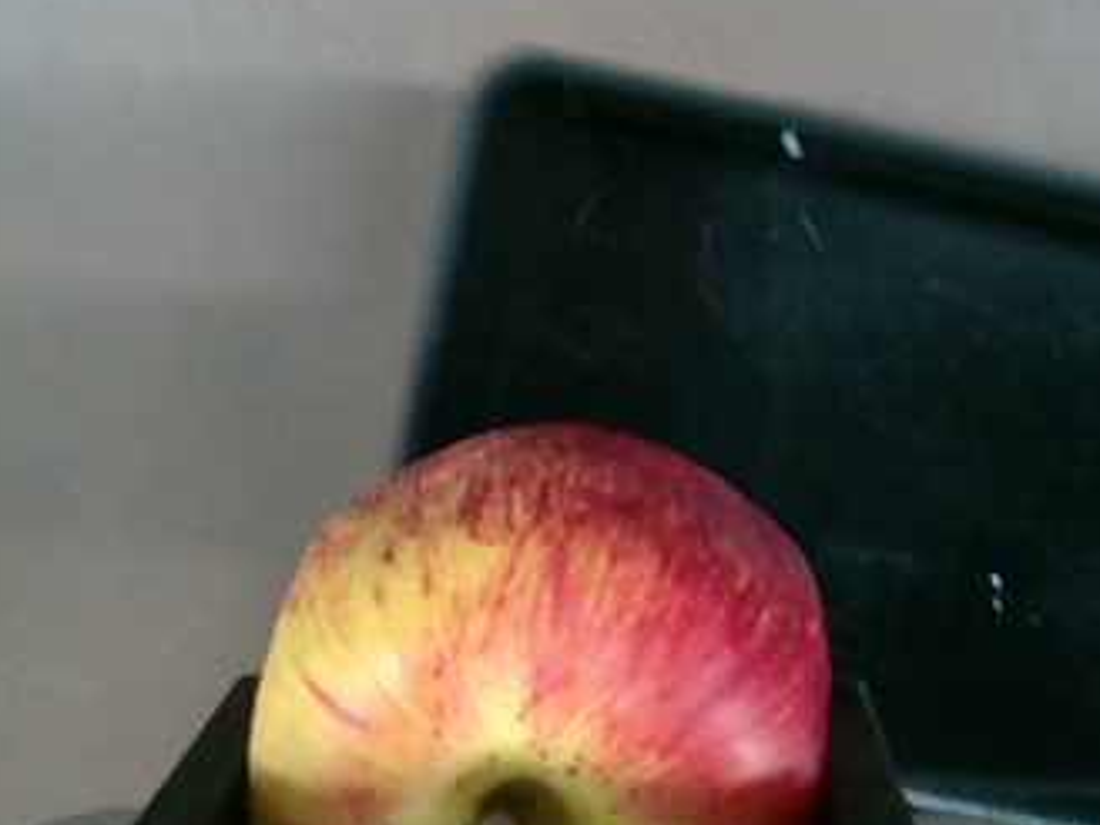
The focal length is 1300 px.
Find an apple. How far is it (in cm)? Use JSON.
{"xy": [538, 716], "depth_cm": 12.5}
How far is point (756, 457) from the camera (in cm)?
36.3
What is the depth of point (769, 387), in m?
0.36
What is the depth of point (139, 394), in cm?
37.1
